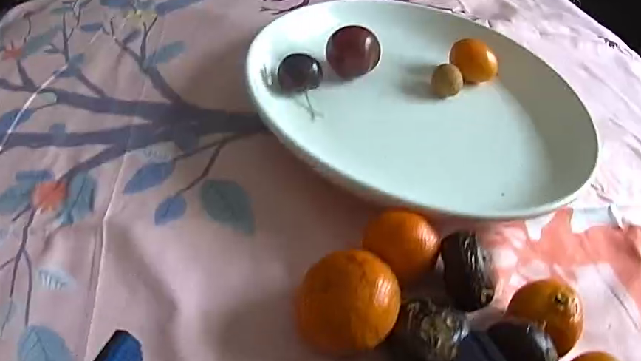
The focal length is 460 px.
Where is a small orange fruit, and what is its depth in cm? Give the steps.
Pixel: (348, 301)
Endpoints: (294, 310), (399, 294)
Size in pixels = sqrt((399 - 294)^2 + (310 - 294)^2) = 106 px
True size: about 4.5 cm
Depth = focal length * true size / size in pixels = 460 * 4.5 / 106 = 19.5 cm
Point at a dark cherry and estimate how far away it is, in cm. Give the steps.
Pixel: (352, 50)
Endpoints: (335, 33), (372, 70)
Size in pixels = sqrt((372 - 335)^2 + (70 - 33)^2) = 52 px
True size: about 3.8 cm
Depth = focal length * true size / size in pixels = 460 * 3.8 / 52 = 33.6 cm
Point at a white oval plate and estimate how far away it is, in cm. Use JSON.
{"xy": [512, 147], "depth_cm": 29.3}
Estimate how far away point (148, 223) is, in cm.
23.7
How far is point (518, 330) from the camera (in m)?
0.17
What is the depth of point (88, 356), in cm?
18.5
